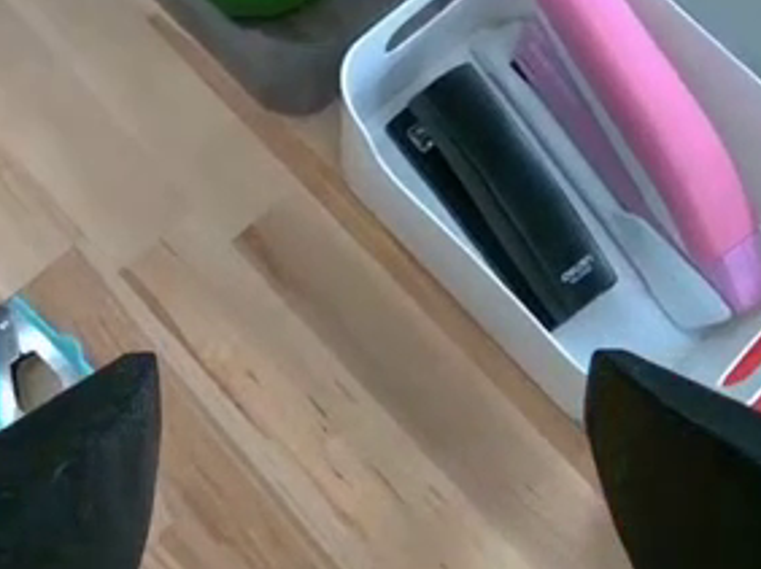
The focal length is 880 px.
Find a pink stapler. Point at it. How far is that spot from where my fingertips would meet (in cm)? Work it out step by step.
Where the fingertips would meet: pixel (388, 385), depth ~ 10.9 cm
Pink stapler: pixel (603, 76), depth ~ 35.6 cm
Ahead = object depth - fingertip depth = 35.6 - 10.9 = 24.7 cm
Right of the fingertips ~ 11.2 cm
Down from the fingertips ~ -8.4 cm
Distance = sqrt(ahead**2 + right**2 + down**2) = sqrt(24.7**2 + 11.2**2 + (-8.4)**2) = 28.4 cm
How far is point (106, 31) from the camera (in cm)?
42.1
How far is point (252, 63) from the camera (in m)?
0.378
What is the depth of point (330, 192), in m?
0.406
